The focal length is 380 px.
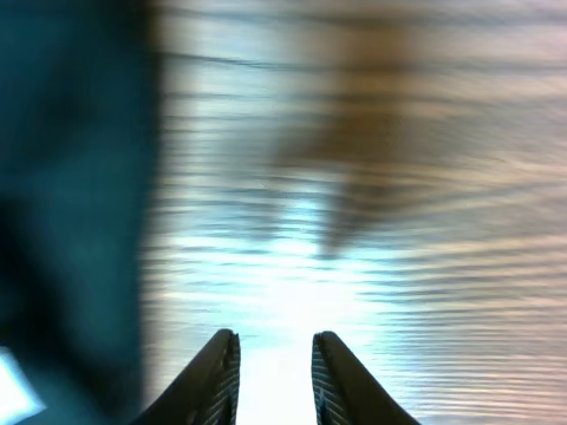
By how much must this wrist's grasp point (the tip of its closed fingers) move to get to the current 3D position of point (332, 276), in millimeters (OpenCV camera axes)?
(17, -15, 19)

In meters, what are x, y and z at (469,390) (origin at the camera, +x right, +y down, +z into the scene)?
(0.062, 0.060, 0.130)

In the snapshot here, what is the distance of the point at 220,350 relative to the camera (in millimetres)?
80

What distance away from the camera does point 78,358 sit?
140 millimetres

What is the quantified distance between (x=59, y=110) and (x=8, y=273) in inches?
2.47

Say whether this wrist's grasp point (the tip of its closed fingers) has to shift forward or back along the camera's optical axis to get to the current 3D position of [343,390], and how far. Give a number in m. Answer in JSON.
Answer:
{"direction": "back", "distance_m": 0.031}

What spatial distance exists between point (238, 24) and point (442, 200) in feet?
0.22

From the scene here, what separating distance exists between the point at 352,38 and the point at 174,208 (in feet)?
0.21

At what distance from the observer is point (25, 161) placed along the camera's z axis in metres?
0.10

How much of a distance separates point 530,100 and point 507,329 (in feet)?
0.23

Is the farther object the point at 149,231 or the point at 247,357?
the point at 247,357

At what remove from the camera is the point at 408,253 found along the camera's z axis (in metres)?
0.11

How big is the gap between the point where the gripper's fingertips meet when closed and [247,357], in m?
0.04

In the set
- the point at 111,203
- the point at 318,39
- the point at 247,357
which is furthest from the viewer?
the point at 247,357

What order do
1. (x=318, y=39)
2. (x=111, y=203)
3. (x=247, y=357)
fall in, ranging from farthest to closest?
(x=247, y=357)
(x=111, y=203)
(x=318, y=39)

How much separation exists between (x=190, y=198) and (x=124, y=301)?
0.155 feet

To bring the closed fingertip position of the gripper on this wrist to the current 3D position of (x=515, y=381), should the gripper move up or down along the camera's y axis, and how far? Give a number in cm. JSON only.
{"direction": "down", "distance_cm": 2.1}

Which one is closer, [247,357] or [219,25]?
[219,25]

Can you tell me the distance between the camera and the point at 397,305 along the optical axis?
0.12 meters

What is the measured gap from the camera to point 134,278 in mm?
122

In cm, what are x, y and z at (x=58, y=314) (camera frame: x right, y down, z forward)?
(-7.8, 3.6, 13.1)

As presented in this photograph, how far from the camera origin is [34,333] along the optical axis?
136 millimetres

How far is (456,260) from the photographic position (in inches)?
4.23

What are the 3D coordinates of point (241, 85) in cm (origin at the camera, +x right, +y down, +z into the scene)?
(-1.0, -3.0, 9.1)

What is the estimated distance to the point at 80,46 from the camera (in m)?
0.09

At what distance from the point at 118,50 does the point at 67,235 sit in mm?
59
